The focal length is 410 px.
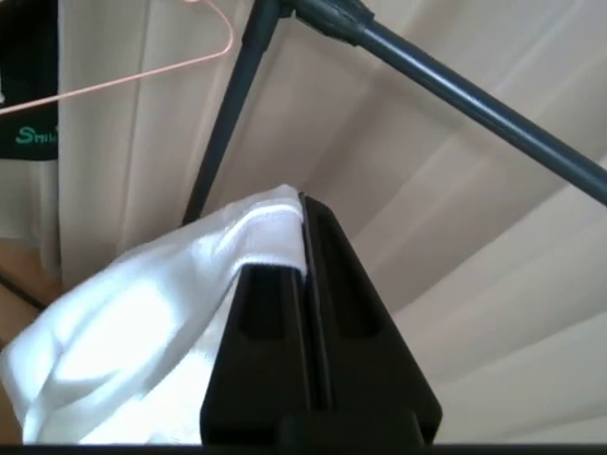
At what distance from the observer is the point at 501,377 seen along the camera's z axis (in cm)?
78.5

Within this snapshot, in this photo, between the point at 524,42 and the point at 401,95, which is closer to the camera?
the point at 524,42

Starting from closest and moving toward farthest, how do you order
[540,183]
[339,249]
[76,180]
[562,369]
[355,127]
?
[339,249], [540,183], [355,127], [562,369], [76,180]

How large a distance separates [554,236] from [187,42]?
1.863ft

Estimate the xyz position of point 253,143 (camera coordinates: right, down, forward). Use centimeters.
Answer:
(-7.7, -13.1, 64.2)

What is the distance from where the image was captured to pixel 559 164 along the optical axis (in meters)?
0.300

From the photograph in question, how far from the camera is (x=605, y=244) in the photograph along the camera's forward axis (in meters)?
0.546

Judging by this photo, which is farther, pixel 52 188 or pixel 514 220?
pixel 52 188

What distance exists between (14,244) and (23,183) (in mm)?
297

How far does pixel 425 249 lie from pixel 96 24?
636mm

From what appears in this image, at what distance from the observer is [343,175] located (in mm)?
648

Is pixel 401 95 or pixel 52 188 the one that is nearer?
pixel 401 95

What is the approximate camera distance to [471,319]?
720mm

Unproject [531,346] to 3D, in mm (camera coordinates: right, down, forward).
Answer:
(369, 194, 704)

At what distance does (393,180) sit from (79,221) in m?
0.805

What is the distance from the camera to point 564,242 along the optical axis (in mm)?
561

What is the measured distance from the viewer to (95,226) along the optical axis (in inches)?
40.39

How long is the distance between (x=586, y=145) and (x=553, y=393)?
49.0cm

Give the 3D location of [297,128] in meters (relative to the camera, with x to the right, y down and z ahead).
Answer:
(-0.008, -0.146, 0.610)

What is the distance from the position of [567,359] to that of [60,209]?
106.8 centimetres

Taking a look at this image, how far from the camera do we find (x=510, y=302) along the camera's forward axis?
0.666 meters

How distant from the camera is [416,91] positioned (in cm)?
51.9

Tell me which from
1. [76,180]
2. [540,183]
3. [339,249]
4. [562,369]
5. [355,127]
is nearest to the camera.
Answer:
[339,249]
